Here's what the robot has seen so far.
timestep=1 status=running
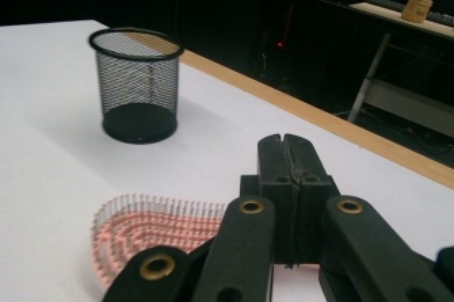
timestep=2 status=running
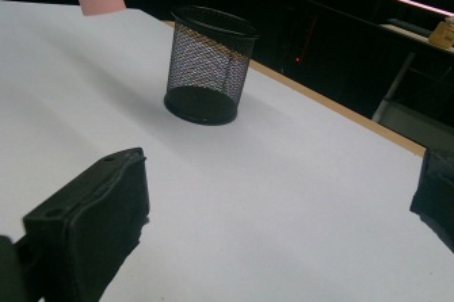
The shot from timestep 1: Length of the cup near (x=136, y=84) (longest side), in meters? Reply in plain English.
0.125 m or so.
